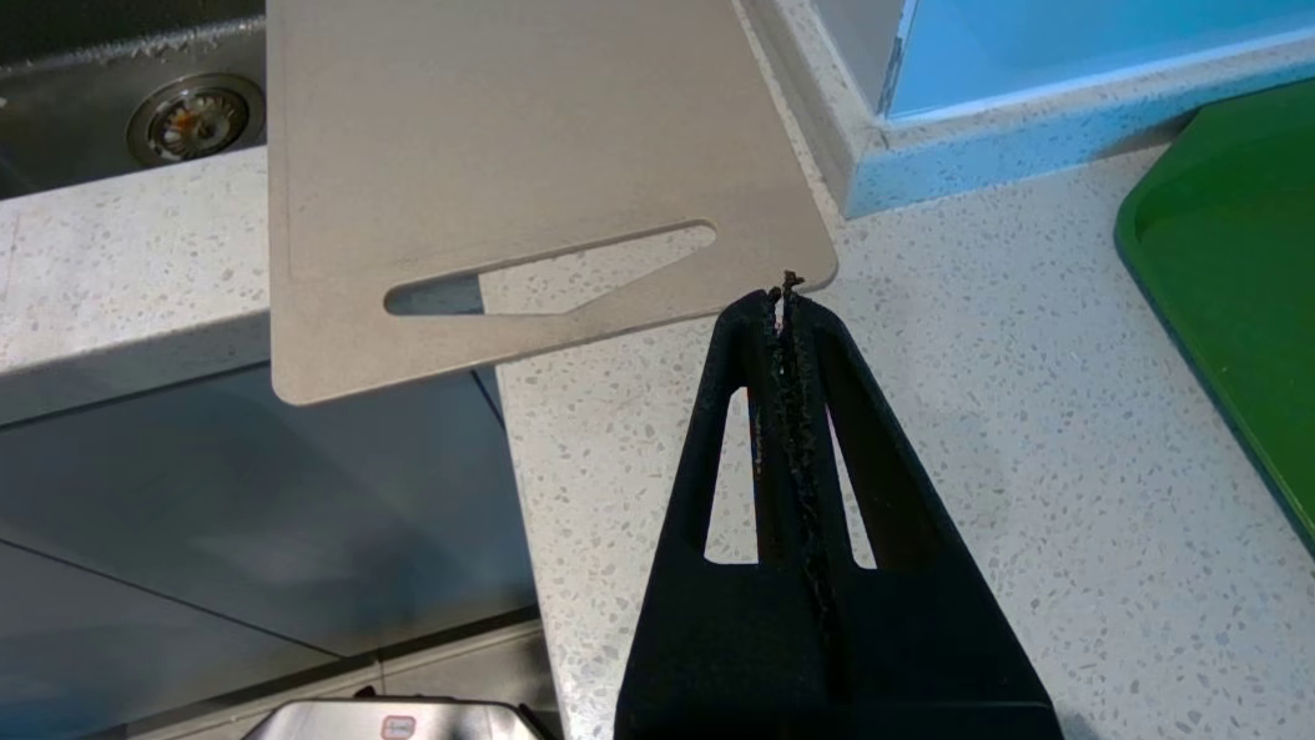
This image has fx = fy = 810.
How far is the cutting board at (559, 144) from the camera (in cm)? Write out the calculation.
Actual span ≈ 25.3 cm
Endpoints: (269, 150), (787, 141)
Span in the image = √((787 − 269)² + (150 − 141)²) = 518 px
Depth = focal length × actual span ÷ span in the image = 810 × 25.3 ÷ 518 = 39.6 cm
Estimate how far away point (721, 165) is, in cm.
38.7
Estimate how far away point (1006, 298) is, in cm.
36.0
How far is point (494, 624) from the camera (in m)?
1.140
